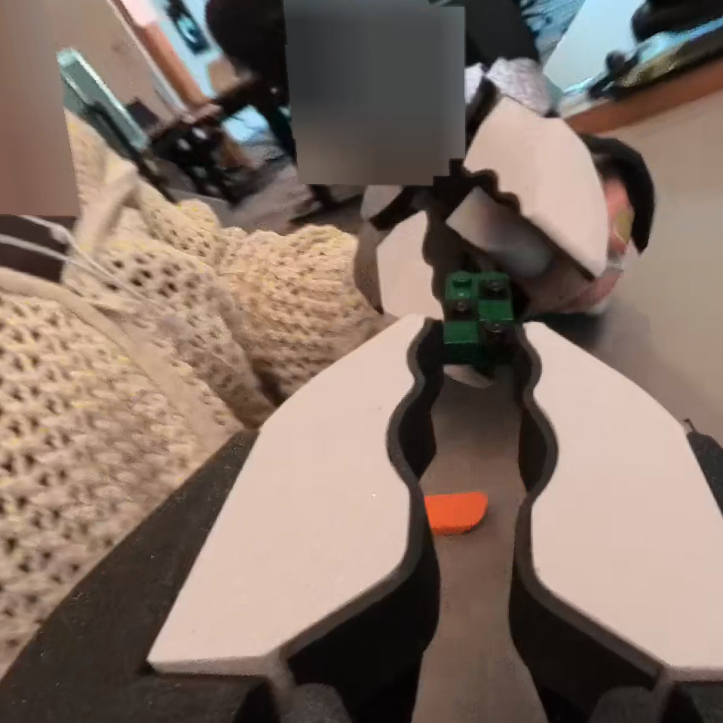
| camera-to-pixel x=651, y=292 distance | 27 centimetres |
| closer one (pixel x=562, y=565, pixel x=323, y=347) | pixel x=562, y=565 |
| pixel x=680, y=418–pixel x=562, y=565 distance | 16 centimetres |
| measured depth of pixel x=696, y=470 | 8 centimetres |
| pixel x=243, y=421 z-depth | 35 centimetres |
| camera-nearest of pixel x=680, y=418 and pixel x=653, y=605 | pixel x=653, y=605 |
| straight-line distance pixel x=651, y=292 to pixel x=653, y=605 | 23 centimetres |
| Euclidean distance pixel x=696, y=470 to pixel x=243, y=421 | 29 centimetres |
